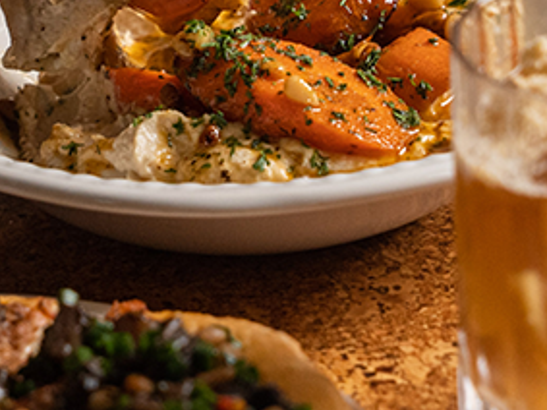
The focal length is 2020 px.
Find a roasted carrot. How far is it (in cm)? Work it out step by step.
Pixel: (296, 93)
Edges: (190, 57), (414, 136)
Size in the image = √((414 - 190)² + (136 - 57)²) = 238 px
True size ≈ 6.2 cm
Distance = focal length · true size / size in the image = 2020 · 6.2 / 238 = 52.6 cm
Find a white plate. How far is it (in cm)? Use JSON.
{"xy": [201, 219], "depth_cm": 48.3}
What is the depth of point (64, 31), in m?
0.564
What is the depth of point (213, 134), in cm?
52.0
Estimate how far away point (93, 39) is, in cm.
56.7
